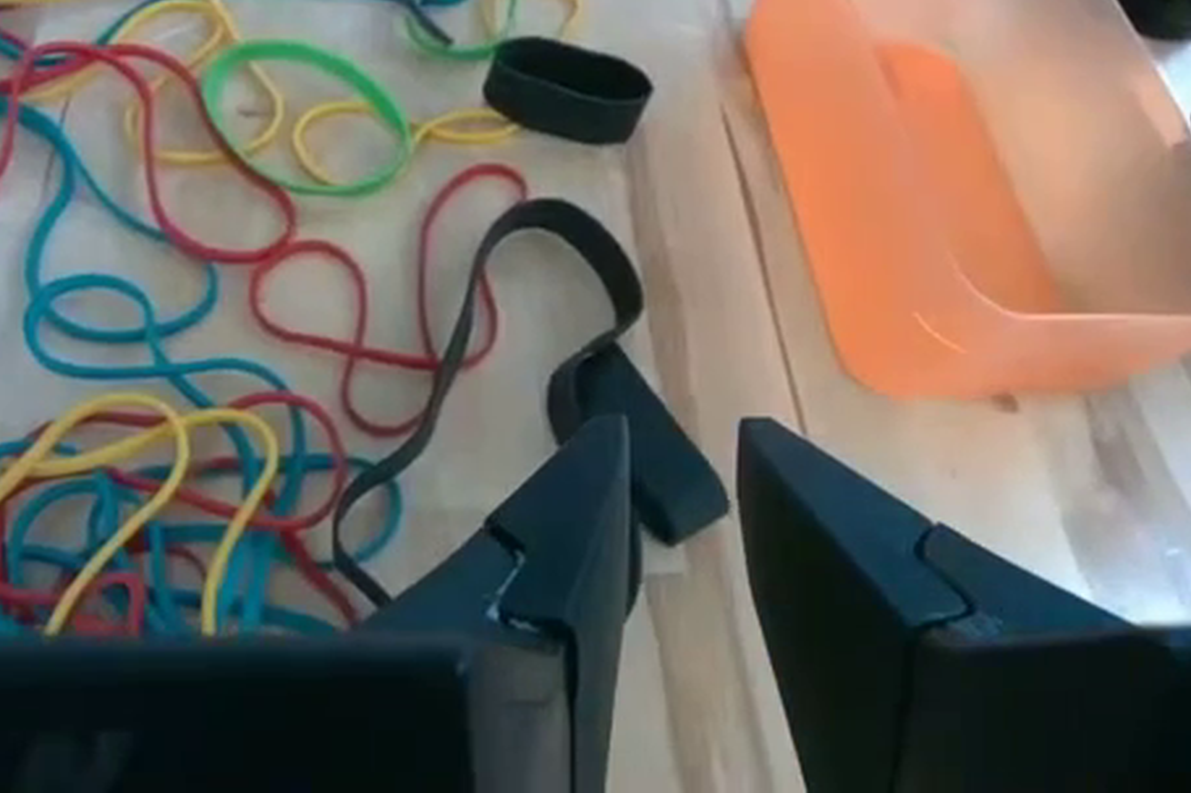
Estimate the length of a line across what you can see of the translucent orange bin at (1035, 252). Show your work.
Physical span ≈ 13.9 cm
Edges: (787, 183), (1152, 62)
Span in pixels = sqrt((1152 - 787)^2 + (183 - 62)^2) = 385 px
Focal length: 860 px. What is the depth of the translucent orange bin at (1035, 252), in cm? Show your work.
Distance from the camera = focal length * physical span / span in pixels = 860 * 13.9 / 385 = 31.0 cm
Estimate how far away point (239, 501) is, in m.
0.199
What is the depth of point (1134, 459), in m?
0.295
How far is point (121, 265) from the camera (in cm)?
22.0
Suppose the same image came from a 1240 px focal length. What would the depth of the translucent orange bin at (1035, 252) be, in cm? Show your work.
Distance from the camera = focal length * physical span / span in pixels = 1240 * 13.9 / 385 = 44.8 cm
